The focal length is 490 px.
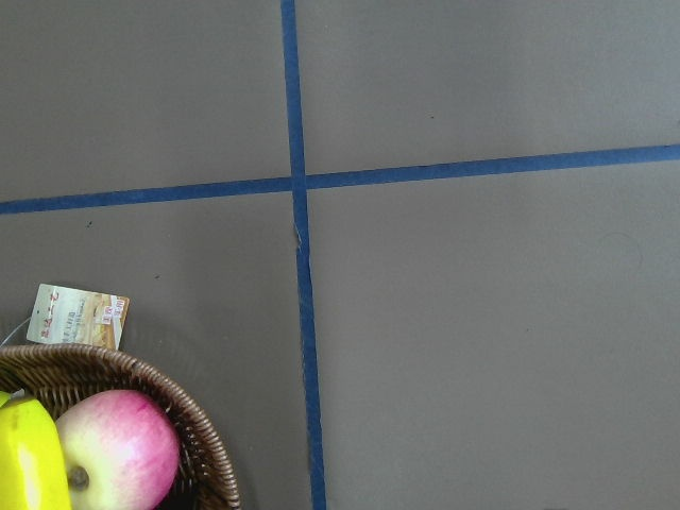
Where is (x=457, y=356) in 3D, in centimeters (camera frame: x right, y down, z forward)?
(8.1, 7.2, 34.4)

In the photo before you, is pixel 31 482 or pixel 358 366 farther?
pixel 358 366

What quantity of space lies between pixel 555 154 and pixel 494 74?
0.069 meters

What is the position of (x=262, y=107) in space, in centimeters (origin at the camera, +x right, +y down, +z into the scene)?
(-5.6, -10.5, 35.4)

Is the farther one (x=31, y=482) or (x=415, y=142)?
(x=415, y=142)

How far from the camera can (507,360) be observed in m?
0.341

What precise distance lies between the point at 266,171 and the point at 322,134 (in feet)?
0.159

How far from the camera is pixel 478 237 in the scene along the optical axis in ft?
1.118

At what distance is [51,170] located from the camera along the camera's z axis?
14.57 inches

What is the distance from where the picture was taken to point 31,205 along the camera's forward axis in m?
0.372

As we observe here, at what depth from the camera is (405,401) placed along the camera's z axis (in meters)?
0.348

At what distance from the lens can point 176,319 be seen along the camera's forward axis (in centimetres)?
36.2

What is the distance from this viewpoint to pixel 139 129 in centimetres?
36.3

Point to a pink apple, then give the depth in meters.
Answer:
(113, 446), 0.289 meters

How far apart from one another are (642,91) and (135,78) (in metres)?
0.356

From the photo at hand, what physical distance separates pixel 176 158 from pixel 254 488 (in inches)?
9.74

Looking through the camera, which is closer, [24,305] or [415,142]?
[415,142]

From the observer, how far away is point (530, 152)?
0.336m
